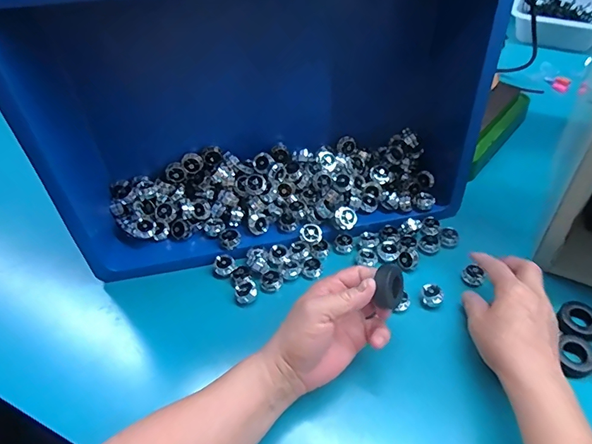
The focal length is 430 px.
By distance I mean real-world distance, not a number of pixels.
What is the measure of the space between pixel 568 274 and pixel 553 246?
46 millimetres

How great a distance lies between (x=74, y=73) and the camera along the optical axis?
0.438 meters

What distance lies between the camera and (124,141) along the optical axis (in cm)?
54.5

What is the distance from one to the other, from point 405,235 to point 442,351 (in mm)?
141

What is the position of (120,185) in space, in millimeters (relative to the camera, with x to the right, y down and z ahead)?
(-217, -46, 536)

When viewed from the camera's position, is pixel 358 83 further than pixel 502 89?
No

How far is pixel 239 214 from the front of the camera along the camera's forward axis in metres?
0.525

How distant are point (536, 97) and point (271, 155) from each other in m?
0.537

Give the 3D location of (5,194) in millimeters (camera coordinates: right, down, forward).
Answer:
(-810, -77, 1217)

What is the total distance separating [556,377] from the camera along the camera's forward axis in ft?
1.037

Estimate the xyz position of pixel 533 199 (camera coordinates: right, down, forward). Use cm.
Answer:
(32.6, -3.1, 57.3)

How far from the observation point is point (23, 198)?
1242 millimetres

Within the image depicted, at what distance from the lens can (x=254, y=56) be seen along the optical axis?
1.673ft

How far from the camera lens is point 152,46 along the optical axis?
1.511 feet

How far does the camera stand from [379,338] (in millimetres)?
373

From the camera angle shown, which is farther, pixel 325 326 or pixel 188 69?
pixel 188 69

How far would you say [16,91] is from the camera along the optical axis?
0.418 meters

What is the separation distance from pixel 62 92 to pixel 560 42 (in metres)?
0.869

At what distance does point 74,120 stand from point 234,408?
14.21 inches

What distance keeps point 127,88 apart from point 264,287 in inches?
10.83

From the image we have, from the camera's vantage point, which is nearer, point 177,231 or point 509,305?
point 509,305

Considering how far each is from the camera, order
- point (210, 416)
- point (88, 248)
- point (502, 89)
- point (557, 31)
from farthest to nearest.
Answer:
point (557, 31), point (502, 89), point (88, 248), point (210, 416)

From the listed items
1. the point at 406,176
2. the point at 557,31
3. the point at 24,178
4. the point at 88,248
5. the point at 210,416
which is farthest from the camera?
the point at 24,178
